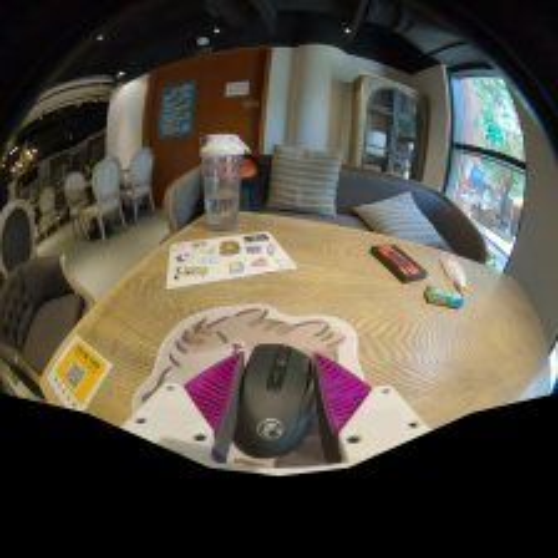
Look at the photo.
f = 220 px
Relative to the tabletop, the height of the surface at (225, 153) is 0.182 m.
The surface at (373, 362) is 0.000 m above the tabletop.
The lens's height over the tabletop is 0.205 m.
